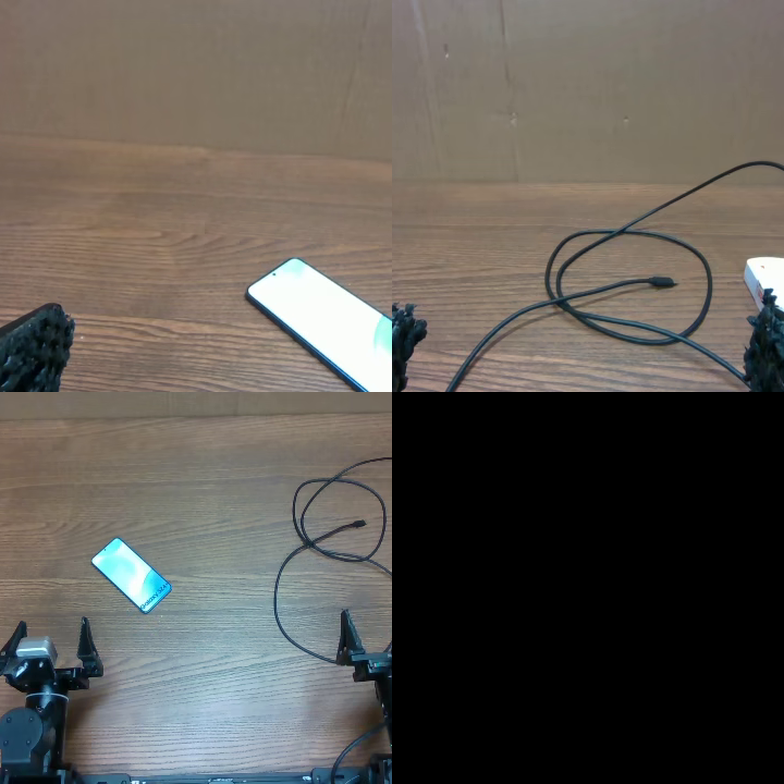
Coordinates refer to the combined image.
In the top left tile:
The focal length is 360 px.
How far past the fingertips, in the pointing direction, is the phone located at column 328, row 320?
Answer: about 152 mm
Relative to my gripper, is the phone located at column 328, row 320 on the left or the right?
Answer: right
